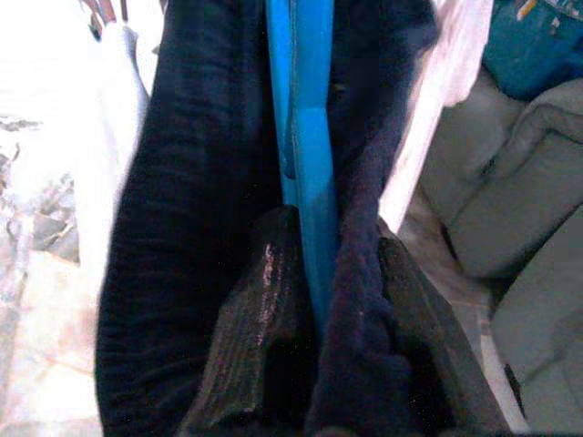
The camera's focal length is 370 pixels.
Which object, the spot at pixel (158,328) or the spot at pixel (348,308), has more distance to the camera?
(A) the spot at pixel (348,308)
(B) the spot at pixel (158,328)
=> B
Distance to the spot at pixel (39,119) exceeds distance to the spot at pixel (428,339) by how much?
(A) 2379 millimetres
(B) 1133 millimetres
=> B
From where this photo was taken, how far away is the spot at pixel (24,151)?
(A) 1095 millimetres
(B) 734 millimetres
=> A
whether the spot at pixel (155,314) is farther from the viewer than the spot at pixel (370,307)
(A) No
(B) Yes
=> B
